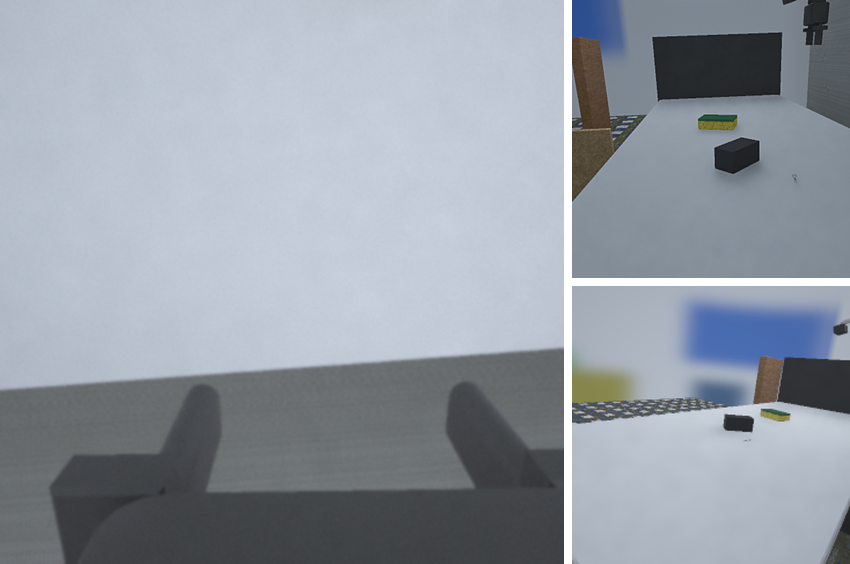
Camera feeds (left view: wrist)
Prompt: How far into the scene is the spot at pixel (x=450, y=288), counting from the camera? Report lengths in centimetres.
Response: approximately 34.3 cm

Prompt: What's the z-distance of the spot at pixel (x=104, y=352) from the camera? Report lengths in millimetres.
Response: approximately 362 mm

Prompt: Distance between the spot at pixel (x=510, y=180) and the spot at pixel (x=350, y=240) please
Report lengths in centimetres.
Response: approximately 13.2 cm

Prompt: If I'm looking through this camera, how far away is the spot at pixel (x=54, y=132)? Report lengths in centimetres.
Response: approximately 31.7 cm

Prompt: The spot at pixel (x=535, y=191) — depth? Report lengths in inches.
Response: approximately 12.7 in

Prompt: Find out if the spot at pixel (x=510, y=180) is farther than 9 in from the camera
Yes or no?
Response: yes

